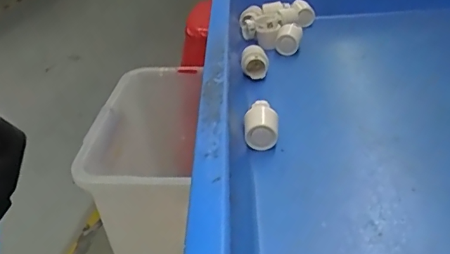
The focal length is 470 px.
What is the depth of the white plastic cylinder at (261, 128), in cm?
29.3
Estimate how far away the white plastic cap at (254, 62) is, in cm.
37.8
